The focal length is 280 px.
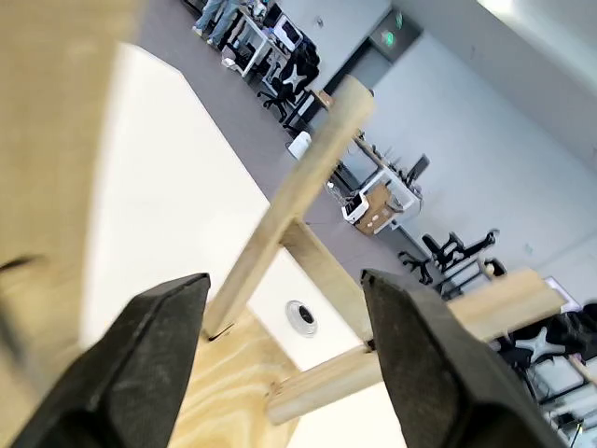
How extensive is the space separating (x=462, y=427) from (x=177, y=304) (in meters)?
0.069

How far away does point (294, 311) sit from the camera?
38.3 centimetres

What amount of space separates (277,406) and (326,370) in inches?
2.19

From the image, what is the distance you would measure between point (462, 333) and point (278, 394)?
0.223 meters

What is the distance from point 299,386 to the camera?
235 mm

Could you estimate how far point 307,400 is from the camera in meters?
0.225

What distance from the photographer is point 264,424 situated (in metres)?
0.236

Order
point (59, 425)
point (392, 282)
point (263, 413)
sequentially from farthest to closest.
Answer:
1. point (263, 413)
2. point (392, 282)
3. point (59, 425)

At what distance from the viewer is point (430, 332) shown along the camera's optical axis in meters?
0.060

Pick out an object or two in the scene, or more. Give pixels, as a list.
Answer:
- round crossbar (280, 225)

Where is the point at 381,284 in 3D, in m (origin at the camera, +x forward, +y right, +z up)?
(0.085, 0.027, -0.011)

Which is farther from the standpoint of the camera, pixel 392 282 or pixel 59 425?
pixel 392 282

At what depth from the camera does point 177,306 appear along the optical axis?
77 millimetres

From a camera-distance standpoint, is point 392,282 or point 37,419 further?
point 392,282

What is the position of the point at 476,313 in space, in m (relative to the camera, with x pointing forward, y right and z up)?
(0.136, 0.088, -0.031)

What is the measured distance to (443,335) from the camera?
0.195 feet

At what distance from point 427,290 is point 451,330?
1.5 cm

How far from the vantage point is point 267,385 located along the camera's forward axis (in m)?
0.261
